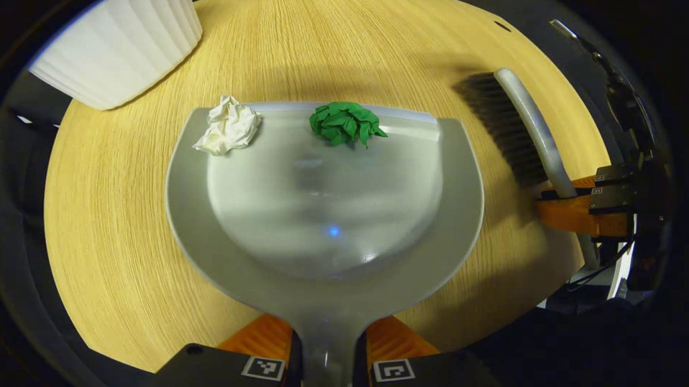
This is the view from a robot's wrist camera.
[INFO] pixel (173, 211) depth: 103 mm
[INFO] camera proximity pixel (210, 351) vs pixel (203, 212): Pixel (210, 351)
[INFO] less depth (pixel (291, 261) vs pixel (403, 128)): Pixel (291, 261)
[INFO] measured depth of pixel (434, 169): 169 mm
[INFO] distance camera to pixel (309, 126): 162 mm
